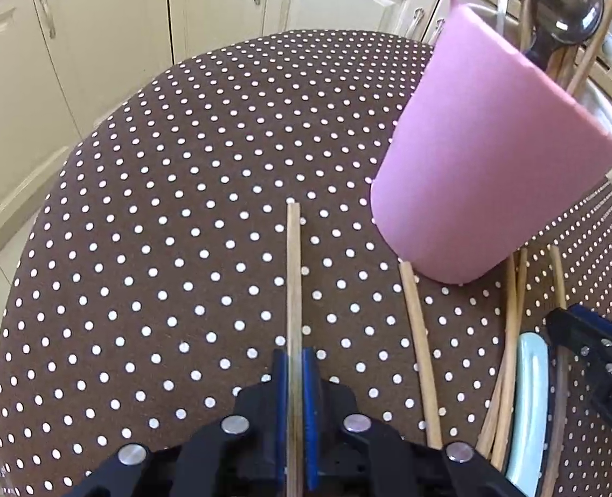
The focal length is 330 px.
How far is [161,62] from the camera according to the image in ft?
3.186

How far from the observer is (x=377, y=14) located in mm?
568

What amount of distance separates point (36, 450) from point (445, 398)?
0.191m

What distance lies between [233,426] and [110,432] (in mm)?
73

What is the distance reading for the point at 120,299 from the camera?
129 mm

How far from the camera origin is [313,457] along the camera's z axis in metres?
0.069

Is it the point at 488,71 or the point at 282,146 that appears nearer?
the point at 488,71

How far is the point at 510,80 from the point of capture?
74 millimetres

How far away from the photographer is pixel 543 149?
7.9 cm

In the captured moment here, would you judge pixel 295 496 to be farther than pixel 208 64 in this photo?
No

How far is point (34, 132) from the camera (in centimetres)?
66.4

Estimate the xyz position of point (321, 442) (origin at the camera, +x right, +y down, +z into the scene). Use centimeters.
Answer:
(0.5, 4.9, 7.3)

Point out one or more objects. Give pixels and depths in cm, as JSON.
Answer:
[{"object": "wooden chopstick", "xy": [294, 265], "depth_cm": 14.7}, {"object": "dotted brown tablecloth", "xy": [180, 239], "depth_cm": 14.8}, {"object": "pink cup", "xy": [492, 146], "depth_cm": 9.4}]

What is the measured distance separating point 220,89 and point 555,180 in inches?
7.92

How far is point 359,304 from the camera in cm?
14.9

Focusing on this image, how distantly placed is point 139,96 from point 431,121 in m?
0.188

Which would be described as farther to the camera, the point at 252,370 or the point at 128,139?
the point at 128,139

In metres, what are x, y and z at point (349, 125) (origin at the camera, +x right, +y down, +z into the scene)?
(0.029, -0.081, 0.204)
